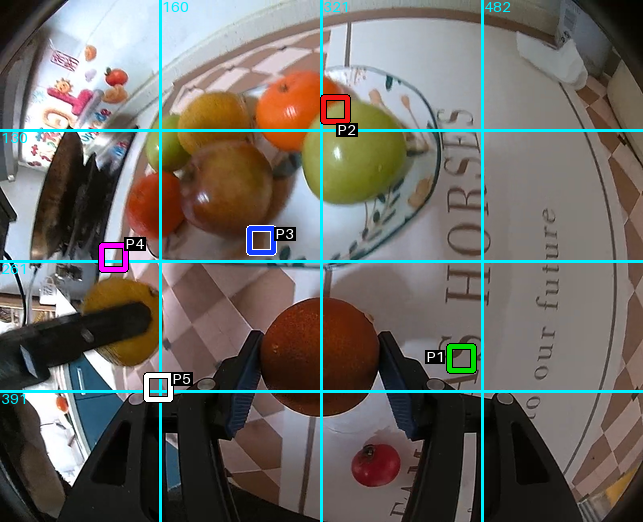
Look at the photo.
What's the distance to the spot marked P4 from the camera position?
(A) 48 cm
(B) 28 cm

B

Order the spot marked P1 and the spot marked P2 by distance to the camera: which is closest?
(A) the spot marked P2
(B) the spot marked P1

A

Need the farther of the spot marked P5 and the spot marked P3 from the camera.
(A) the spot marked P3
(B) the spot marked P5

B

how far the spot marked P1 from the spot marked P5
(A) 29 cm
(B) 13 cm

A

